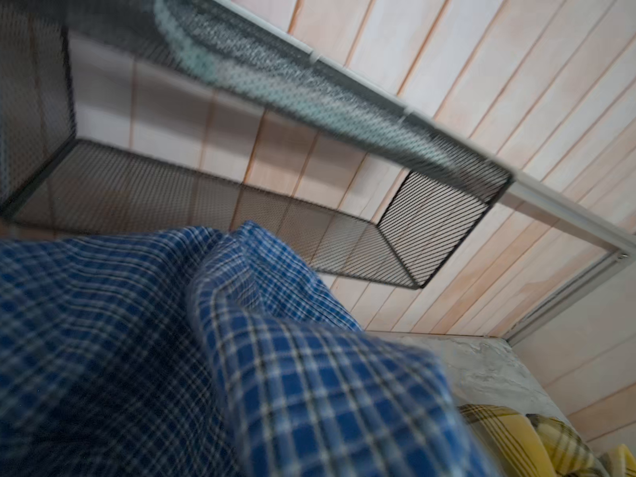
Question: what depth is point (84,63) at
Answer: ~225 millimetres

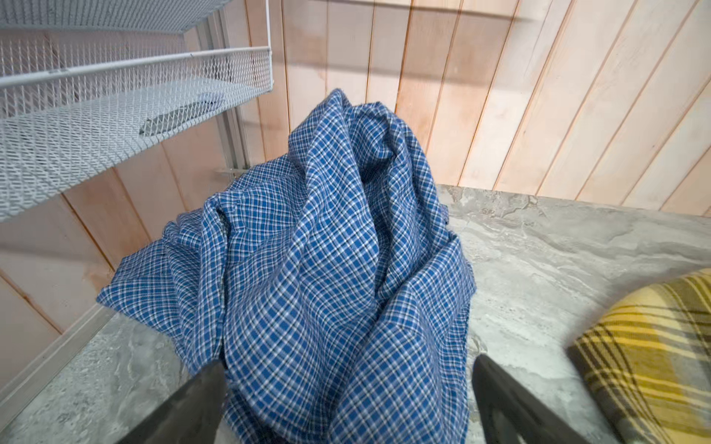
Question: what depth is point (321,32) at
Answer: ~379 millimetres

